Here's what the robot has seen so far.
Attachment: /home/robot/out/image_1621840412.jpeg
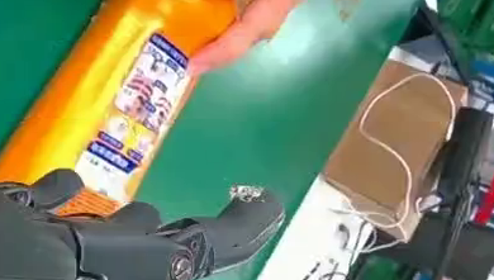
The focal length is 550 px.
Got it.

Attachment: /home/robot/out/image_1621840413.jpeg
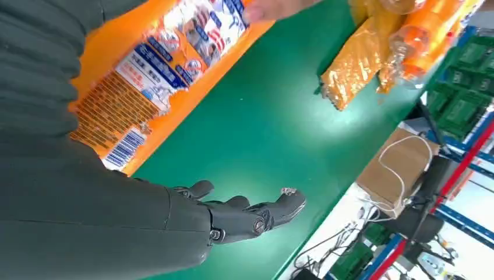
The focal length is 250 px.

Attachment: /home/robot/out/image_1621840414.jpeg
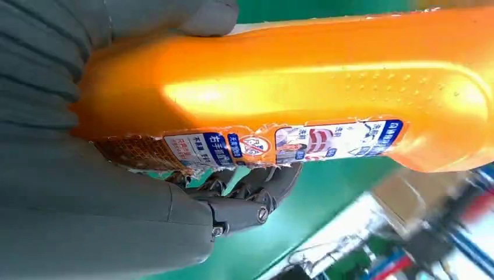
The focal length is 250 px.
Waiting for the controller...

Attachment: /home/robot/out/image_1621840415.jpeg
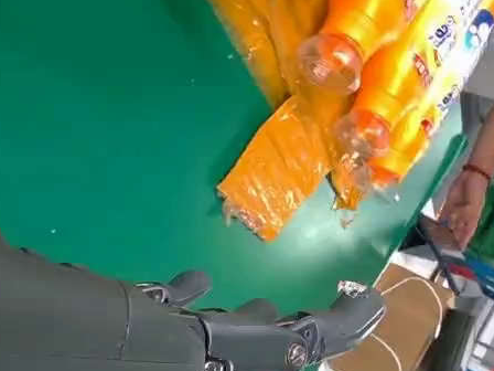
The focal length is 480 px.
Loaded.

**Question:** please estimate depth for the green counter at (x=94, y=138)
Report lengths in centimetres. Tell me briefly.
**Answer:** Roughly 32.7 centimeters from the viewpoint.

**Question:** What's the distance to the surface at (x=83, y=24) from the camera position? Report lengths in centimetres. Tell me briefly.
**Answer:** Somewhere near 29.5 centimeters.

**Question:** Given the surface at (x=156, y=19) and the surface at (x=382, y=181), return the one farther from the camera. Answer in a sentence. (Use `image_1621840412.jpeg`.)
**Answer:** I'd go with the surface at (x=382, y=181).

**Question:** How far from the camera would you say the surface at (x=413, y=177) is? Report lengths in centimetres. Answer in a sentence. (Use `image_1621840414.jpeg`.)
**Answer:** The surface at (x=413, y=177) sits about 63.3 centimeters away.

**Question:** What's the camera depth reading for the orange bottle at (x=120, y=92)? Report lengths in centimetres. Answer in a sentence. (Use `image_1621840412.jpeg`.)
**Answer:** That's 31.3 centimeters.

